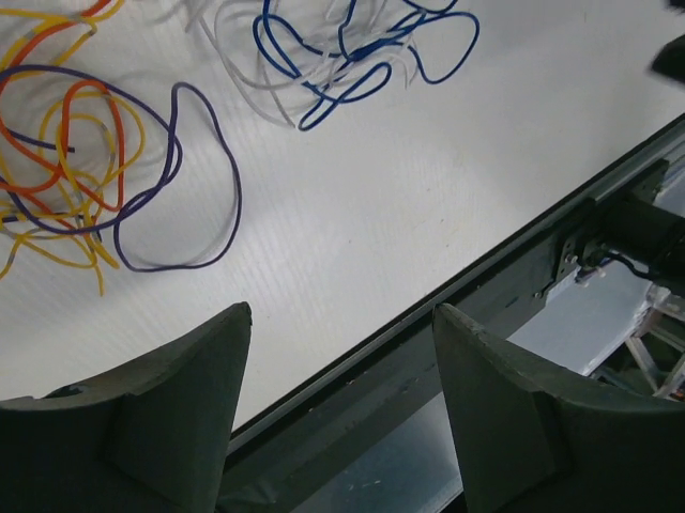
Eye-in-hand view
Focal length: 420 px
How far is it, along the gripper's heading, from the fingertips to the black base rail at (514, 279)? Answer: 177 millimetres
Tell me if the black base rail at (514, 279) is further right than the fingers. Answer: Yes
